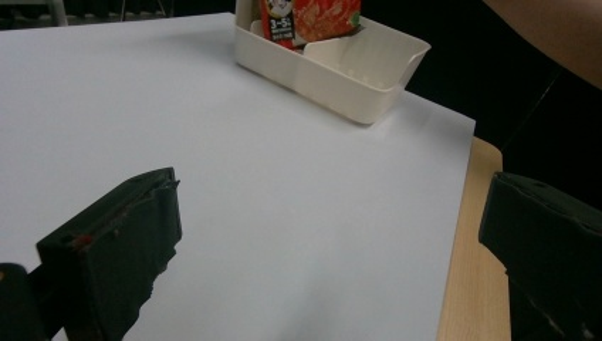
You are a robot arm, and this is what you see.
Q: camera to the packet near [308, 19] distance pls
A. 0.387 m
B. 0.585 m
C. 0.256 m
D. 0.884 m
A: A
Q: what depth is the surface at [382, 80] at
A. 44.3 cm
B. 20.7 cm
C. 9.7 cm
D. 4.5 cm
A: A
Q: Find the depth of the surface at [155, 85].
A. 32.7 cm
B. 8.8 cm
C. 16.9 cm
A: A
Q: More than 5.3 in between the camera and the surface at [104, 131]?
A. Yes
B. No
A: A
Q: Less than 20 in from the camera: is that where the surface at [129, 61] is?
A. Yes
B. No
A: A
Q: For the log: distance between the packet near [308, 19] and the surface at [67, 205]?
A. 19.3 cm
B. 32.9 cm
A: B
